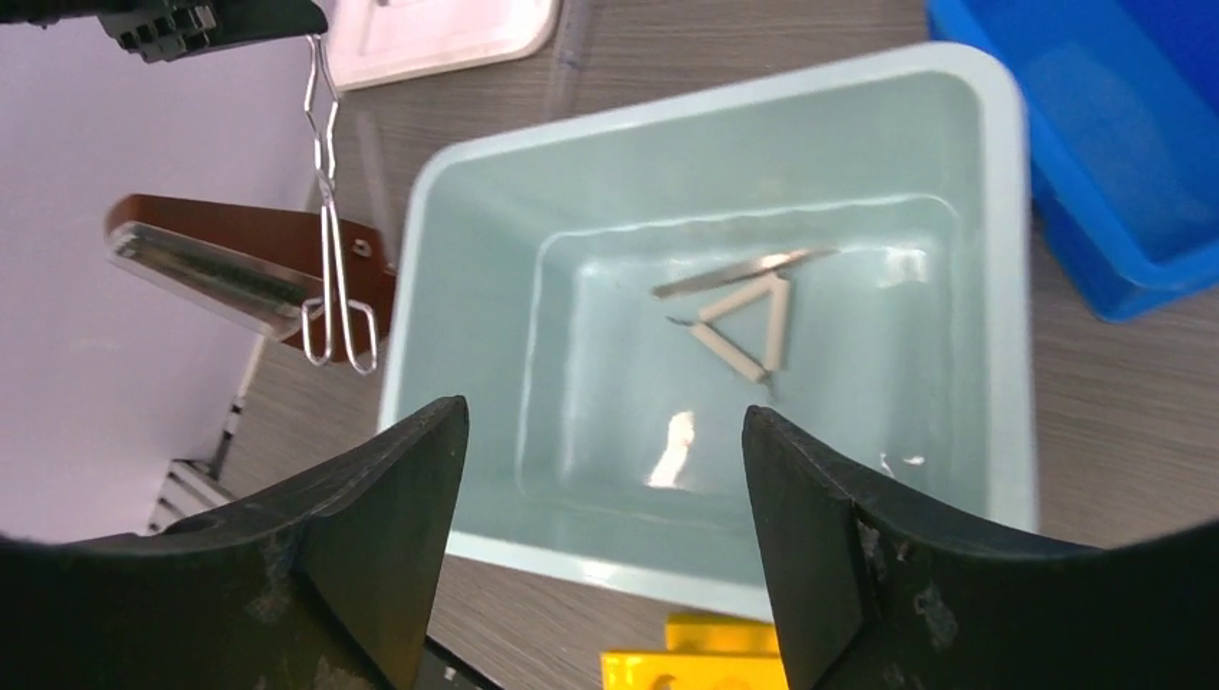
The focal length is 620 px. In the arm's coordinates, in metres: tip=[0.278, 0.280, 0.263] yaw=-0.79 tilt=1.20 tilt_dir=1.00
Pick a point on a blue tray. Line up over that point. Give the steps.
Blue tray: at (1110, 61)
Where the gripper would land: (823, 471)
Error right in the picture ≈ 0.165 m
Error up in the picture ≈ 0.205 m
Picture right, in the arm's axes = (cos(yaw), sin(yaw)) = (cos(-0.79), sin(-0.79)) = (0.704, -0.710)
Picture up, in the arm's axes = (-sin(yaw), cos(yaw)) = (0.710, 0.704)
Move = error right × picture right + error up × picture up = 0.165 × (0.704, -0.710) + 0.205 × (0.710, 0.704) = (0.262, 0.027) m
New position = tip + move = (0.278, 0.280) + (0.262, 0.027) = (0.540, 0.307) m
Distance to move = √(0.262² + 0.027²) = 0.263 m
Already lined up (within 0.02 m)? 0.263 ≥ 0.02, so no
